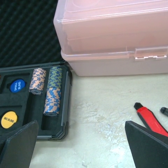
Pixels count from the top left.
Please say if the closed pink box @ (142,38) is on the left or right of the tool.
Right.
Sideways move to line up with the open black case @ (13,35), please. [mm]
Left by 210 millimeters.
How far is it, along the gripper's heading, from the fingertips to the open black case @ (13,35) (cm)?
Approx. 36.9 centimeters.
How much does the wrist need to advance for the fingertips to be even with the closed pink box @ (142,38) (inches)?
Approx. 8.8 inches.
